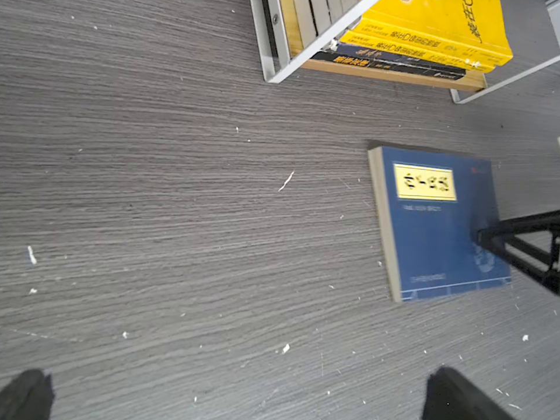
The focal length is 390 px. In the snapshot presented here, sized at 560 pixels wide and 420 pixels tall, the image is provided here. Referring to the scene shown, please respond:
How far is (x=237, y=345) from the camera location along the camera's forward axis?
269mm

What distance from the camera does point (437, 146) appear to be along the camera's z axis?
45.6 centimetres

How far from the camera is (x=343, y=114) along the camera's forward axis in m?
0.376

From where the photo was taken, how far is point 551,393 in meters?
0.477

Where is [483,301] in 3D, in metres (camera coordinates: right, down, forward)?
(0.207, 0.085, 0.443)

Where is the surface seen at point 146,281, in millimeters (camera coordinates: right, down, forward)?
(-83, 41, 240)

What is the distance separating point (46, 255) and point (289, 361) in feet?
0.578

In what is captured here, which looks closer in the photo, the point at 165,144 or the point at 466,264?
the point at 165,144

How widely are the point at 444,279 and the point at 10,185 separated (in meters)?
0.367

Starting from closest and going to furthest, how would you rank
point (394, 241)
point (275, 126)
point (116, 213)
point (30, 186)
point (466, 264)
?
1. point (30, 186)
2. point (116, 213)
3. point (275, 126)
4. point (394, 241)
5. point (466, 264)

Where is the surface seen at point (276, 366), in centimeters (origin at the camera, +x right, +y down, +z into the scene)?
(-0.4, 10.0, 28.4)

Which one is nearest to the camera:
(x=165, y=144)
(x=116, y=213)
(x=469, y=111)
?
(x=116, y=213)

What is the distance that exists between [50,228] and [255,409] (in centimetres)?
17.0

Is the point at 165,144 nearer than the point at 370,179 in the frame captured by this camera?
Yes

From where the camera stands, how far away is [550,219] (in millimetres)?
382

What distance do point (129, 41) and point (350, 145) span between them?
0.213 metres

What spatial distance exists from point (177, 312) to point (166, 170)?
87mm

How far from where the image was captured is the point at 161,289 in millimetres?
245

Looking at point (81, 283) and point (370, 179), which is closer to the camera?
point (81, 283)

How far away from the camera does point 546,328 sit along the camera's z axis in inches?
19.78

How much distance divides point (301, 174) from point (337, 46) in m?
0.098

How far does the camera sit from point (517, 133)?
1.897ft

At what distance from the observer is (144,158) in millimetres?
252
